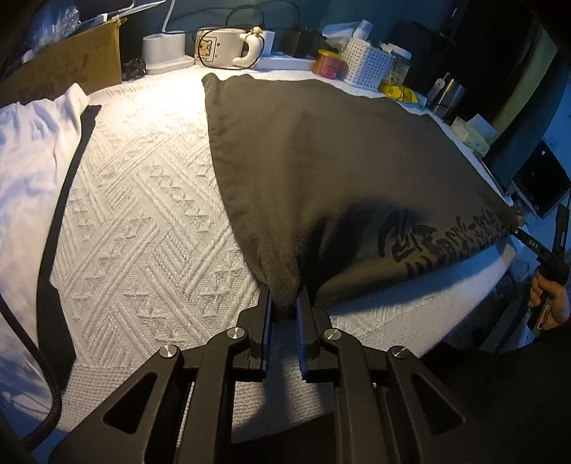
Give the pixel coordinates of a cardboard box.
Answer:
(68, 68)

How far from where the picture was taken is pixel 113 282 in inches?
4.06

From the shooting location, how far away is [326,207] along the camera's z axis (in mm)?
143

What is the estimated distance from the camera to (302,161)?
0.554 feet

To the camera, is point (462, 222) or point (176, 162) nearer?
point (176, 162)

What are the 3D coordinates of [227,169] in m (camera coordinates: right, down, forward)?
(-0.045, -0.053, 0.166)

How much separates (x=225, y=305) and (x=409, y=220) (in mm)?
165

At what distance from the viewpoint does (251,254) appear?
0.131 m

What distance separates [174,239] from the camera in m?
0.130

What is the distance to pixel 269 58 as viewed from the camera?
1.059ft

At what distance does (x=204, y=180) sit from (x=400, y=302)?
0.178 m

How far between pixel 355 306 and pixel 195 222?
0.395ft

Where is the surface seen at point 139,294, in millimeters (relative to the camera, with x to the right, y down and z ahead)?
(-85, 35, 106)

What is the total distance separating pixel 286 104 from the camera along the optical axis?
22.1cm

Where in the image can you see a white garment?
(29, 161)

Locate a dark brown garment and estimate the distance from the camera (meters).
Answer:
(321,161), 0.176 meters

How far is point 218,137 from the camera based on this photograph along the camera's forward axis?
0.607 feet

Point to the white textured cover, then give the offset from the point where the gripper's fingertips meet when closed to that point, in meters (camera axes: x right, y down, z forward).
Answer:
(143,214), offset (-0.099, -0.049, 0.001)

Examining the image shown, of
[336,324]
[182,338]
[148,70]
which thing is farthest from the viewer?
[148,70]

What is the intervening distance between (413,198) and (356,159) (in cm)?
7.1

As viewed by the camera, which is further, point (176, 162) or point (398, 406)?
point (176, 162)
